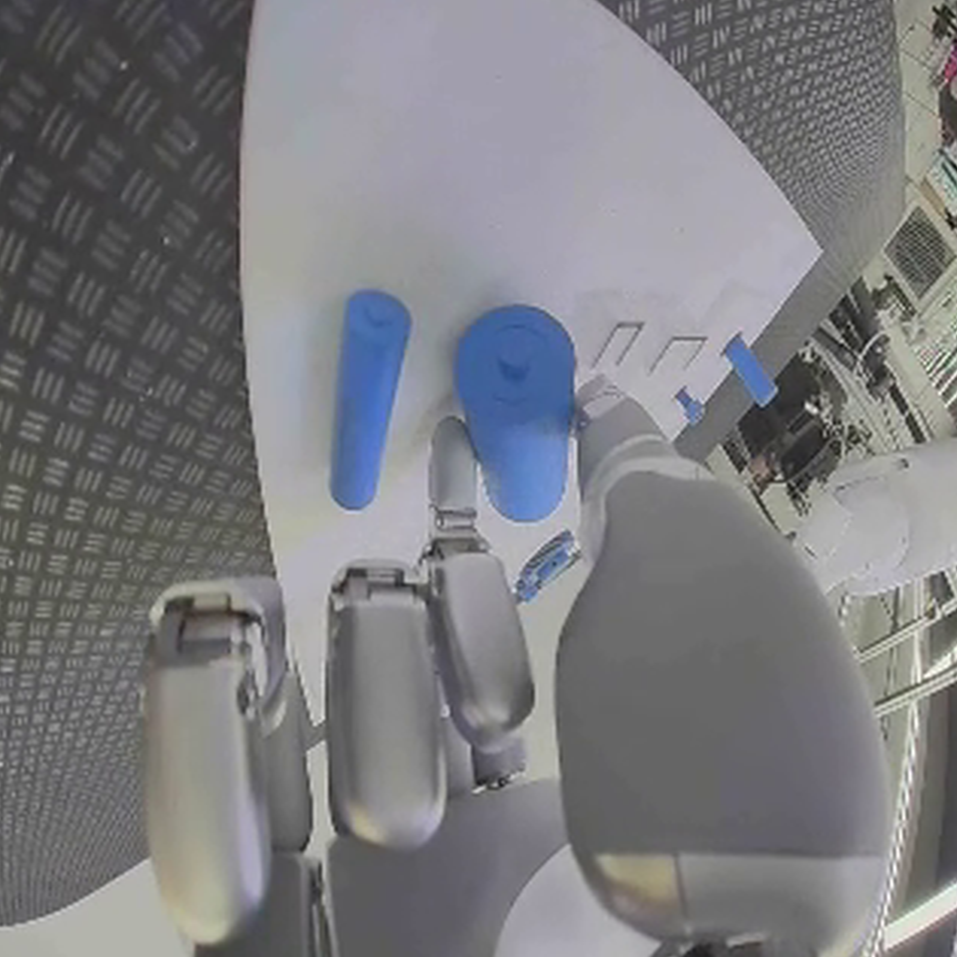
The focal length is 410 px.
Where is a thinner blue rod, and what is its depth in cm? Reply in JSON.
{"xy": [363, 396], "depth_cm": 8.4}
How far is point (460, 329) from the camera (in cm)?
11.2
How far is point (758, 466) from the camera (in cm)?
182.6
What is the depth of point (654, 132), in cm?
9.4
